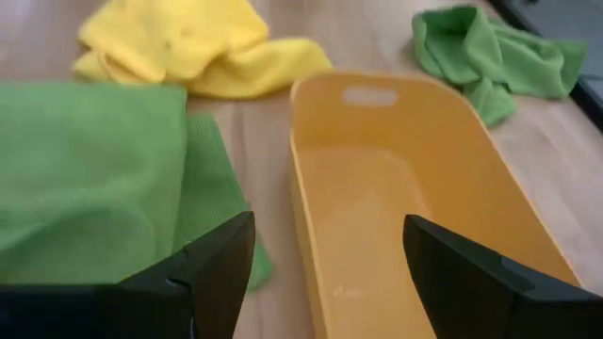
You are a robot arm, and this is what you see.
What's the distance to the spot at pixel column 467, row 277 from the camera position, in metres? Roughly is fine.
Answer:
about 0.07 metres
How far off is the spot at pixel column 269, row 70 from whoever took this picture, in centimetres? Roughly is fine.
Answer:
about 29 centimetres
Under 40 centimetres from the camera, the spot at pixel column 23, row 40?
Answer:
yes
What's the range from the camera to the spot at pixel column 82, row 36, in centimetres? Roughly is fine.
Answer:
about 25 centimetres
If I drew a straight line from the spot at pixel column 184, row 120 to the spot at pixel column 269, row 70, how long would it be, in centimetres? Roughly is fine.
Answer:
about 13 centimetres
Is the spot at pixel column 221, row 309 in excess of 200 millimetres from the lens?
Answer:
no
